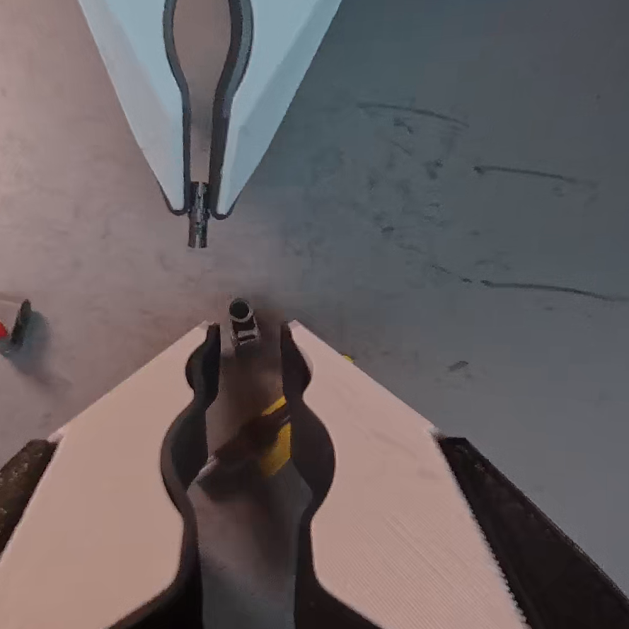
The depth of the surface at column 44, row 196 is 164 mm.
The 3D distance between the surface at column 527, row 364 and the surface at column 521, row 27 comes to 113 mm.
As the crow flies, the surface at column 120, row 364 to the surface at column 618, row 20 is 196 mm.
Looking through the camera, the surface at column 58, row 290 is about 155 mm away.
The distance from the camera to the surface at column 429, row 489 is 86 mm.
